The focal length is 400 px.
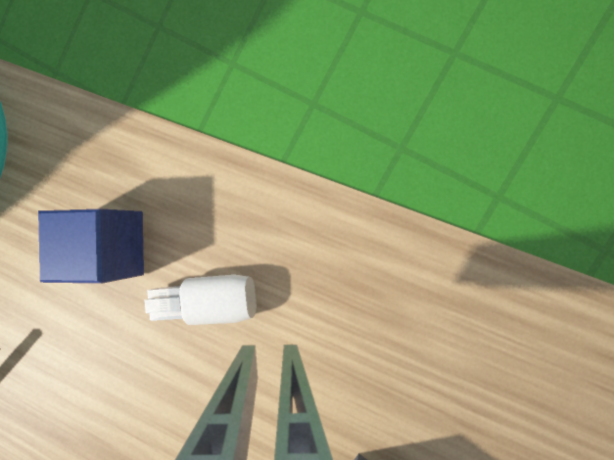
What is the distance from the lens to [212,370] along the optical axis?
158mm

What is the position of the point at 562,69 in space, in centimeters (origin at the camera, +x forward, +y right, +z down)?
(13.1, 8.3, -5.2)

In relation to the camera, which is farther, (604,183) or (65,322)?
(65,322)

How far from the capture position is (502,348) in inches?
5.32

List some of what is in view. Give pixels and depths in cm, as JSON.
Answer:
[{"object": "plug", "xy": [205, 300], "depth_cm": 14.6}, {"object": "block", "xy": [90, 246], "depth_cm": 14.0}]

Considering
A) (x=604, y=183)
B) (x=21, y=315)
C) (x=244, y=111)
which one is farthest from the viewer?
(x=21, y=315)

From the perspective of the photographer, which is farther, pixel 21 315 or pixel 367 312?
pixel 21 315

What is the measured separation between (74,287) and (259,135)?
0.336ft

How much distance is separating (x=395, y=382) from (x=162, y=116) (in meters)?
0.136

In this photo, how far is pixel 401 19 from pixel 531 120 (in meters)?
0.056

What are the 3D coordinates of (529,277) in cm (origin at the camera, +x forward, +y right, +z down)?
(13.3, 7.3, 1.6)

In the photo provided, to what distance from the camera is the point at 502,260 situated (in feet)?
0.442

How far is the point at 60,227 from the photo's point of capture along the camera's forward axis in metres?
0.142

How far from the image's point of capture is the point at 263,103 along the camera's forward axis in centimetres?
15.4

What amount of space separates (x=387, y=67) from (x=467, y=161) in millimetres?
44

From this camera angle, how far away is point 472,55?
13.7cm

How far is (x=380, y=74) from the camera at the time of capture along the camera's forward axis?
14.4cm

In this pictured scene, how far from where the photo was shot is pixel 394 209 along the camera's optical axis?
0.142 m
